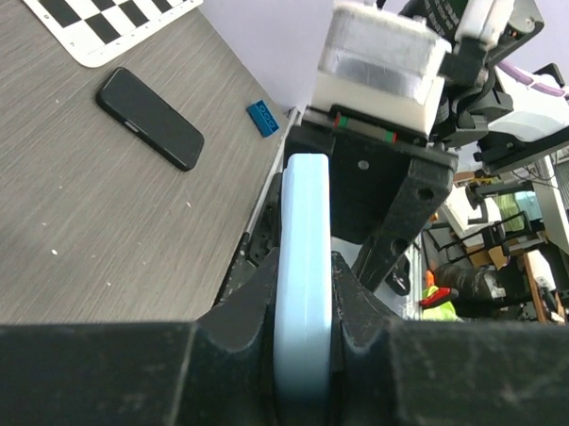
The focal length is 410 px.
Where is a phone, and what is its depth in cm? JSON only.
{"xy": [127, 100], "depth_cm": 51.8}
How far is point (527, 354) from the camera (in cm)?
3.2
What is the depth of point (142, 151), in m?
0.526
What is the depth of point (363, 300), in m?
0.089
